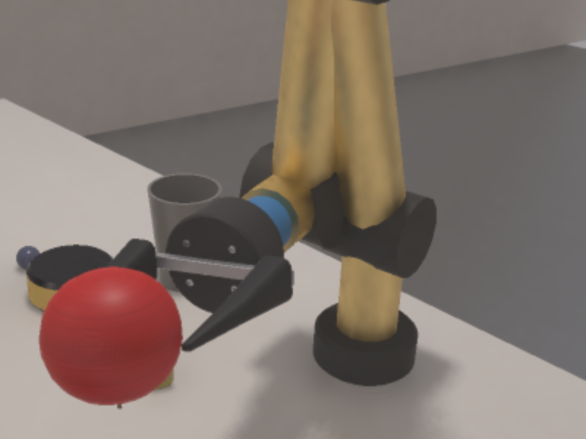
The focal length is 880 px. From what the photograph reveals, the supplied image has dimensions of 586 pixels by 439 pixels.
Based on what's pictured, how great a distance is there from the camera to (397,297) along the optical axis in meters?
0.754

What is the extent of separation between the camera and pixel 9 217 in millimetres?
1006

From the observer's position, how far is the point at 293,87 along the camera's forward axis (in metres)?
0.619

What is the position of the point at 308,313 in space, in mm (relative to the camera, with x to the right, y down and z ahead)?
(15, 91, 858)

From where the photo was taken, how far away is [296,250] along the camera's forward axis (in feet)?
3.180

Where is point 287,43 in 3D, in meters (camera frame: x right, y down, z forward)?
(-0.004, -0.121, 0.603)

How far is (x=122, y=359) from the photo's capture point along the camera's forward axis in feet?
1.471

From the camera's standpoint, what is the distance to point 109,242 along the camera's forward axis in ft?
3.167

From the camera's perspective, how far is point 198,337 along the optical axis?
1.584 feet

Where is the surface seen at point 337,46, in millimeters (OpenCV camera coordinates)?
(30, -115, 584)

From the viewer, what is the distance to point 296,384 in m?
0.758

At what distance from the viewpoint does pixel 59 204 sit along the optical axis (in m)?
1.043
